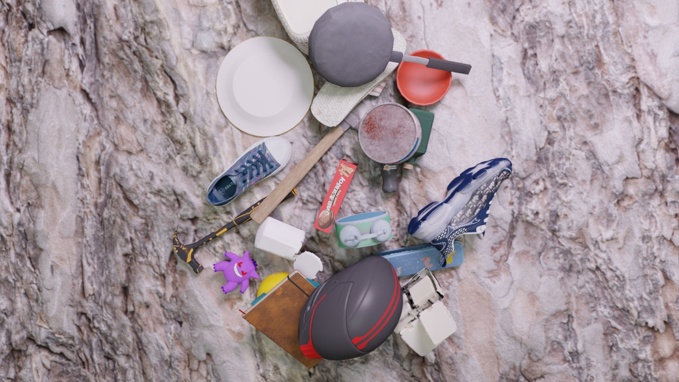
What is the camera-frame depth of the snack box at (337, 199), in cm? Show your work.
Edges: (349, 162), (320, 230)
True size across the view ≈ 16.3 cm
Size in pixels = √((349 - 320)² + (230 - 162)²) = 74 px
Focal length ≈ 490 px
Distance = focal length × true size / size in pixels = 490 × 16.3 / 74 = 107.9 cm
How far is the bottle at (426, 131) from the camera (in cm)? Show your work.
Edges: (412, 108), (407, 168)
True size across the view ≈ 13.5 cm
Size in pixels = √((412 - 407)² + (168 - 108)²) = 60 px
Distance = focal length × true size / size in pixels = 490 × 13.5 / 60 = 110.2 cm
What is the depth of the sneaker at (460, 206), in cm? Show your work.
Edges: (423, 240), (509, 160)
True size across the view ≈ 26.1 cm
Size in pixels = √((509 - 423)² + (240 - 160)²) = 117 px
Distance = focal length × true size / size in pixels = 490 × 26.1 / 117 = 109.3 cm
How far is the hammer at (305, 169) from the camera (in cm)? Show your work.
Edges: (252, 219), (357, 116)
True size across the view ≈ 33.3 cm
Size in pixels = √((357 - 252)² + (219 - 116)²) = 147 px
Distance = focal length × true size / size in pixels = 490 × 33.3 / 147 = 111.0 cm
